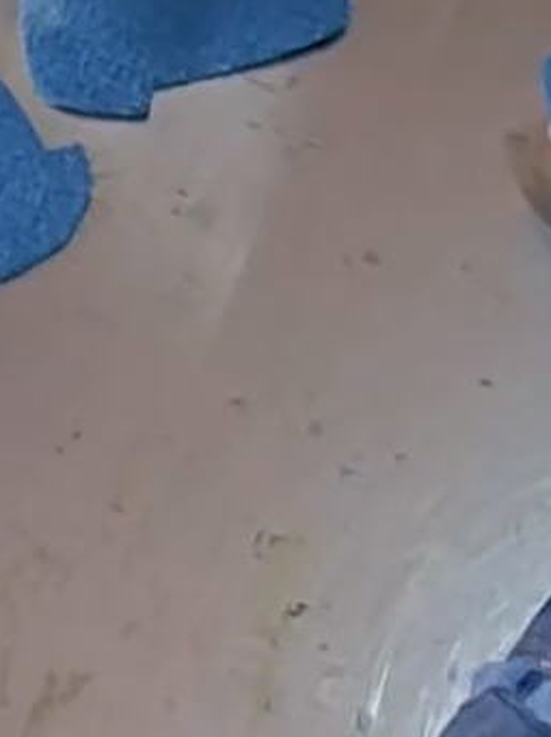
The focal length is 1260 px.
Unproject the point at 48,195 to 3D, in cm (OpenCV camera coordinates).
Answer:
(-9.8, -7.5, 53.8)

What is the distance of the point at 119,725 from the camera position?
41.4 centimetres

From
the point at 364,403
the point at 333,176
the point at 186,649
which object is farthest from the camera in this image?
the point at 333,176

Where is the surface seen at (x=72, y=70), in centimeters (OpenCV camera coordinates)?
(-9.5, -13.9, 57.6)

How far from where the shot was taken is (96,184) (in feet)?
1.782

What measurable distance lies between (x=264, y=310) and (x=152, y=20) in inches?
6.84

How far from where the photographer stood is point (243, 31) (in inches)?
23.00

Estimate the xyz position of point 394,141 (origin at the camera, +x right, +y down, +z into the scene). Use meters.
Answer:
(0.052, -0.099, 0.543)

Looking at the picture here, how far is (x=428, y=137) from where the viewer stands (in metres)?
0.542

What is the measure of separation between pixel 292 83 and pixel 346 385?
0.165 meters

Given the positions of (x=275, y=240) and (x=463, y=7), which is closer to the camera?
(x=275, y=240)

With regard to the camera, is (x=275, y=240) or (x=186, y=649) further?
(x=275, y=240)

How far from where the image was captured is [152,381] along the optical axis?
0.488 m

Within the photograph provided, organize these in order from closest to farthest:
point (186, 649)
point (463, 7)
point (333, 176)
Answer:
point (186, 649) < point (333, 176) < point (463, 7)

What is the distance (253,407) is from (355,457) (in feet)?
0.141

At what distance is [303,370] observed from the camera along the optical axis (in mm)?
484

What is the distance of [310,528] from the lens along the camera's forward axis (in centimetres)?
45.0

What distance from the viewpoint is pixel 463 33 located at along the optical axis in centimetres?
58.0

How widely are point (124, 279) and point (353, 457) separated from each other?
124 millimetres

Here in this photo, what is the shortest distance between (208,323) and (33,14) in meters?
0.200

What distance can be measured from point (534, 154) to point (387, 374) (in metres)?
0.127

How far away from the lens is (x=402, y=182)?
0.530 metres

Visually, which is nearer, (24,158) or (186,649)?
(186,649)
